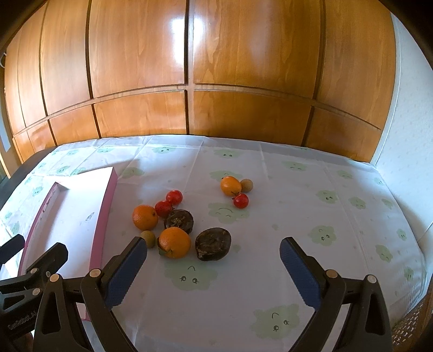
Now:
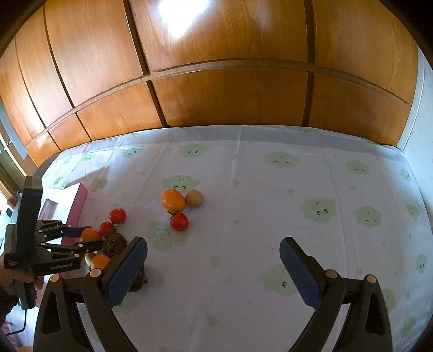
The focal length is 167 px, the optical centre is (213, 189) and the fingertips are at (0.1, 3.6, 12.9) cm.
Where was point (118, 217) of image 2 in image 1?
[176, 197]
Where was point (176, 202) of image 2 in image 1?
[236, 186]
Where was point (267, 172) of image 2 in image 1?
[288, 173]
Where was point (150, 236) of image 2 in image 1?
[214, 213]
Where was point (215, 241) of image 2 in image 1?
[270, 214]
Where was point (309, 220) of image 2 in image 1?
[323, 202]
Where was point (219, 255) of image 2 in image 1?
[277, 223]
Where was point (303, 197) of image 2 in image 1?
[315, 189]
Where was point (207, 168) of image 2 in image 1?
[245, 167]
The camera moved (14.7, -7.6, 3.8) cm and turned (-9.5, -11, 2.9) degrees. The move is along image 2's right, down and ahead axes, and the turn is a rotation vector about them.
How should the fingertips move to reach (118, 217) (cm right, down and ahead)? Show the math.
In image 1: (176, 197)
Lens distortion: too large to triangulate
Depth by eye ≈ 23.6 cm
Right of the camera ≈ -15.3 cm
Down from the camera ≈ 4.5 cm
Offset = (right, down, depth) - fingertips = (-15.3, 4.5, 23.6) - (0.1, 3.6, 12.9) = (-15.4, 0.9, 10.7) cm
Between the fingers? no
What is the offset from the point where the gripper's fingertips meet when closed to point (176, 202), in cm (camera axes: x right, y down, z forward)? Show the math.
In image 1: (236, 186)
Lens distortion: small
With the camera's turn undone = (236, 186) rotated by (9.5, 11, -2.9) degrees = (270, 155)
Shift in x = 270 - 176 = 94 px
Pixels from centre = 270 - 213 = 57 px
Depth = (focal length × move right - pixels from centre × move ahead) / shift = (167 × 14.7 - 57 × 3.8) / 94 = (2454.9 - 216.6) / 94 = 2238.3 / 94 = 23.8 cm
Right of the camera ≈ -5.4 cm
Down from the camera ≈ 1.9 cm
Offset = (right, down, depth) - fingertips = (-5.4, 1.9, 23.8) - (0.1, 3.6, 12.9) = (-5.5, -1.7, 10.9) cm
Between the fingers? no
